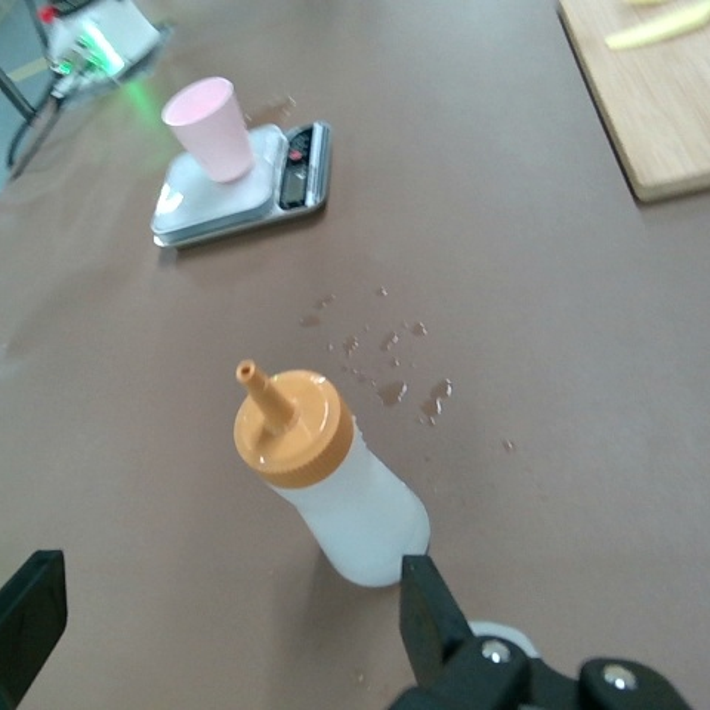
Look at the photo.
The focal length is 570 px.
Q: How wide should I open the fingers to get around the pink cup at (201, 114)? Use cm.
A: 6.7 cm
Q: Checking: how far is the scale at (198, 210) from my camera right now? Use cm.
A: 61.6 cm
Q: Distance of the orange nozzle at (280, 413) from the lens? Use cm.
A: 24.7 cm
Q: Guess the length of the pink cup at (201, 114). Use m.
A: 0.104 m
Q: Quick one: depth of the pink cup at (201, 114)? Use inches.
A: 21.8 in
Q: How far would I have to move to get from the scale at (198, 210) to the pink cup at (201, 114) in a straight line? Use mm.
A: 100 mm
